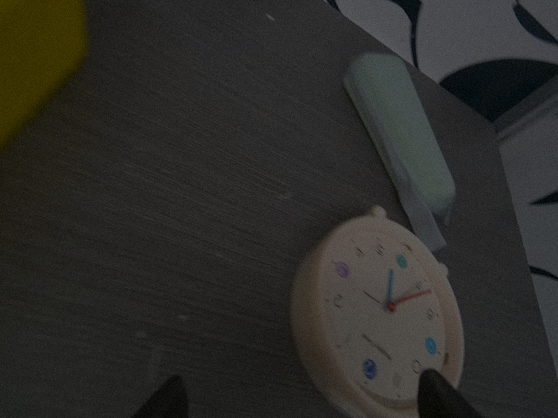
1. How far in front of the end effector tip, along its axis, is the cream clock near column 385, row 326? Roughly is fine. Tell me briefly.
Around 3 inches to go.
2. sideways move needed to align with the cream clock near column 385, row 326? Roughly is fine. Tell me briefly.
Best guess: 2 inches to the right.
